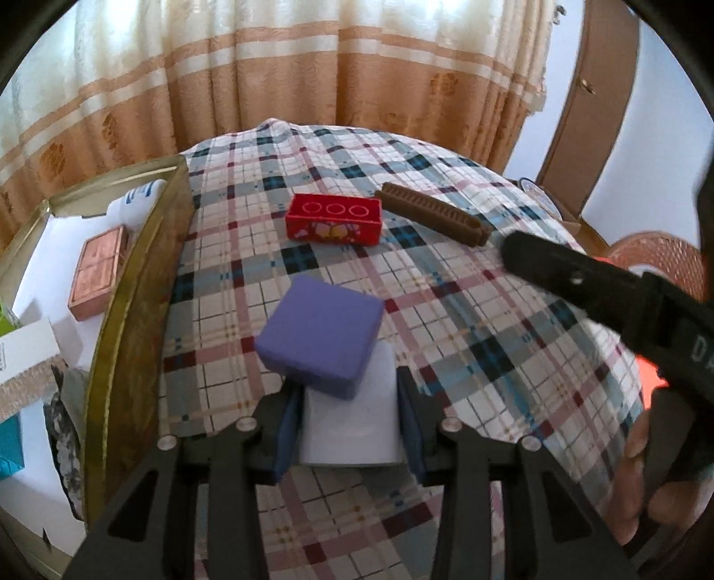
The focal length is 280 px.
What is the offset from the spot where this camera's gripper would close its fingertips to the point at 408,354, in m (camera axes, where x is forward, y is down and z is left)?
(0.009, -0.009, -0.031)

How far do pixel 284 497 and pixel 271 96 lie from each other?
0.562 meters

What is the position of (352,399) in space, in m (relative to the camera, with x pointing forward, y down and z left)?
(0.099, 0.036, -0.001)

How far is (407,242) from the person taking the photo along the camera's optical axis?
19.3cm

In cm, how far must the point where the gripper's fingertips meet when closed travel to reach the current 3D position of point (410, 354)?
3.5

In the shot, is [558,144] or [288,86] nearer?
[288,86]

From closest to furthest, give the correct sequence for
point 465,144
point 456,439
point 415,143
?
point 456,439 → point 415,143 → point 465,144

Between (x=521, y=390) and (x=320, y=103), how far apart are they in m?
0.533

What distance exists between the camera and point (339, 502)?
0.304 feet

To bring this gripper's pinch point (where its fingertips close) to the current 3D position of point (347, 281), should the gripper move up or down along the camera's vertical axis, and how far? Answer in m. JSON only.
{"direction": "up", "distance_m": 0.049}

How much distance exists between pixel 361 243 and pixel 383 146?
0.193m

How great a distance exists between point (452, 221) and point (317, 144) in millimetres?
197

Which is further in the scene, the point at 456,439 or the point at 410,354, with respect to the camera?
the point at 410,354

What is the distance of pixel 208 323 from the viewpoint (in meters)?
0.141

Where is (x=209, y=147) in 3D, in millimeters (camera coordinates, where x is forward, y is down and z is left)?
(270, -199, 176)

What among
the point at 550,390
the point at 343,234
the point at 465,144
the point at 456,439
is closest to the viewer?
the point at 456,439

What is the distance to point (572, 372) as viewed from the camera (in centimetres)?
12.9

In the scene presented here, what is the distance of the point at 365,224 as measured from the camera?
16.8 cm

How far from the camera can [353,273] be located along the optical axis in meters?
0.171

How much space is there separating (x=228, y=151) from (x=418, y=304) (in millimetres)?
280

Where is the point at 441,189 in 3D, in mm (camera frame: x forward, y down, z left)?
(245, -116, -92)

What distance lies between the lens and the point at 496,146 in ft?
2.041

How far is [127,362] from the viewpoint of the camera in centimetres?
8.7

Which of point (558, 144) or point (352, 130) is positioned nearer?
point (352, 130)

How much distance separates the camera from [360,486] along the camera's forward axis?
98 millimetres

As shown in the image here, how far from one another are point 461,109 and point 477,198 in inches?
21.25

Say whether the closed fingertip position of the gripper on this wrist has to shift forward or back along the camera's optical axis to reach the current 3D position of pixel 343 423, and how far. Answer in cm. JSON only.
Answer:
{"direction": "back", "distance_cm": 3.7}
